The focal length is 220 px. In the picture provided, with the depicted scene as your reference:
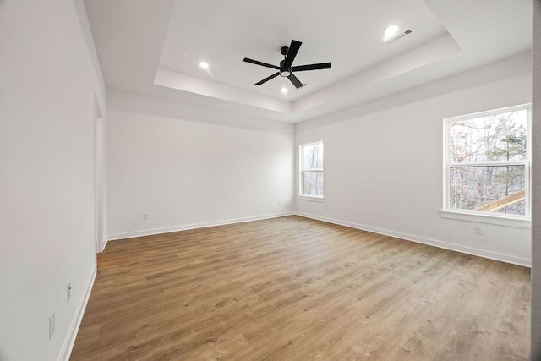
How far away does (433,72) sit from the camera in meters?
3.32

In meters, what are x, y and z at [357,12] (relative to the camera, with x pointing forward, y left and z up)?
(2.51, -1.00, 1.93)

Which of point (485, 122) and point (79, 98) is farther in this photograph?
point (485, 122)

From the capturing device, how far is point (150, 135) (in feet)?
14.1

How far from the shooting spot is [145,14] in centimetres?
216

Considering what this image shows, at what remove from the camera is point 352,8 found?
2467 millimetres

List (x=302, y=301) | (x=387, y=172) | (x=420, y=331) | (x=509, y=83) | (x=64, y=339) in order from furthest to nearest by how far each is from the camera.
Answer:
(x=387, y=172) → (x=509, y=83) → (x=302, y=301) → (x=420, y=331) → (x=64, y=339)

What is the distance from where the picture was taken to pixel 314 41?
10.1 feet

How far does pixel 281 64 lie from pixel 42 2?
2.54 m

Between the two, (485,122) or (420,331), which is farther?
(485,122)

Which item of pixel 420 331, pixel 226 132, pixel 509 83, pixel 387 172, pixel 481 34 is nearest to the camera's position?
pixel 420 331

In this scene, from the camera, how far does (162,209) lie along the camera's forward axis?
4434 millimetres

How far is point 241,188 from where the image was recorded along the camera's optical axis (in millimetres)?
5500

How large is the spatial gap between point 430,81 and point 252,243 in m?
4.04

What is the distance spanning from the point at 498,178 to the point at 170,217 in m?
5.55

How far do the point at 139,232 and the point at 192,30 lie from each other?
11.6 feet

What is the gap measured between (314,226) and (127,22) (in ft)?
14.9

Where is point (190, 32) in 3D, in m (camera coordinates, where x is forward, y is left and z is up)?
(2.85, 1.04, 1.92)

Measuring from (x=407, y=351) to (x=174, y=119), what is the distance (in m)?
4.87

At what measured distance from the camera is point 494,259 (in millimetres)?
3023

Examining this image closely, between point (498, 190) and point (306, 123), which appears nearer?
point (498, 190)

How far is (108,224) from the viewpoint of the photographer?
3.91 meters

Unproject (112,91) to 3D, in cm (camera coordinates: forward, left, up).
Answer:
(395, 286, 160)
